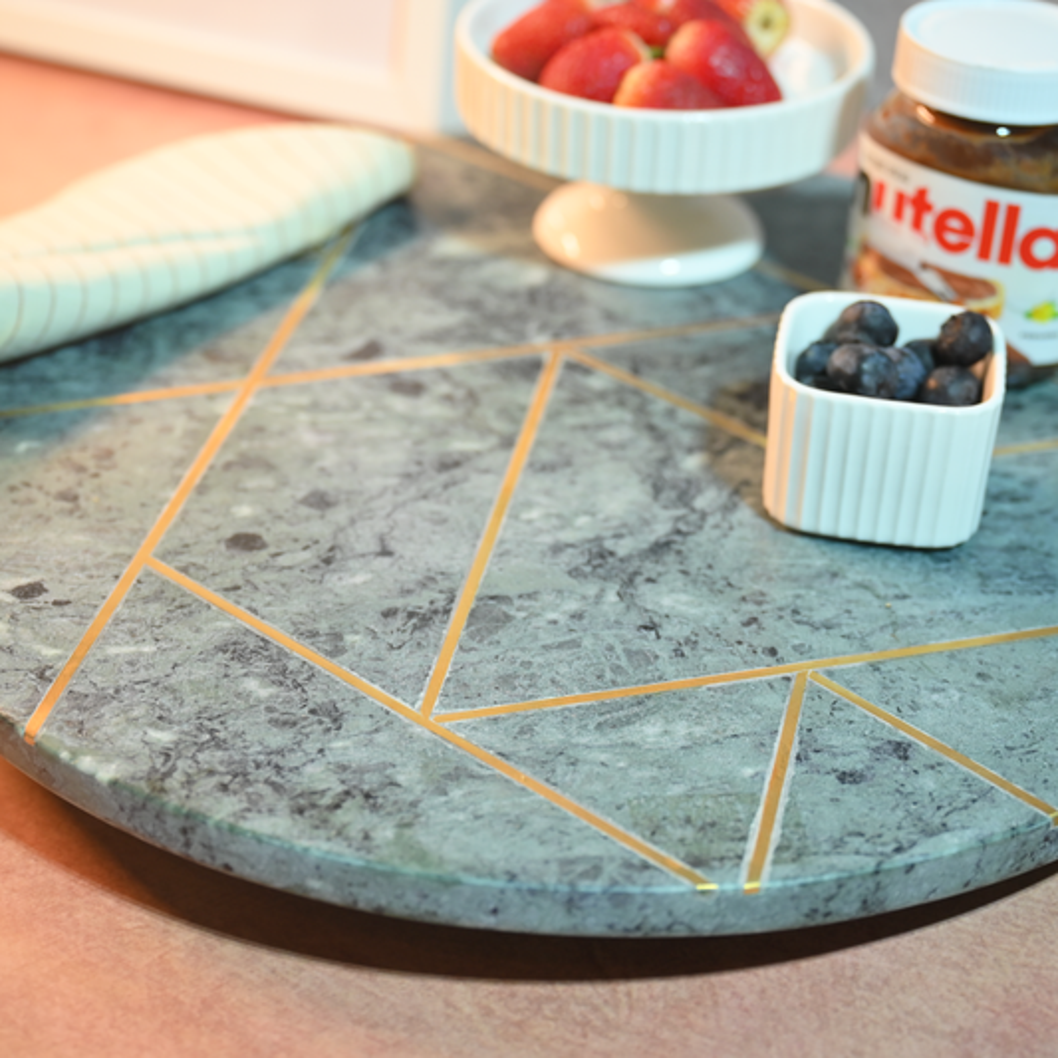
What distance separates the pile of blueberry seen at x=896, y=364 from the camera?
0.551 metres.
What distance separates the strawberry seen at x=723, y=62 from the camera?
0.628 metres.
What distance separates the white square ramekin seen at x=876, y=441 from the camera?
0.547 metres.
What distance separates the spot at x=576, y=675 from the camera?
0.518 metres.
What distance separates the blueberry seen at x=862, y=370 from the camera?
0.547 metres.
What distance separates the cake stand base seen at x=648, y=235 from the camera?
0.686 metres.
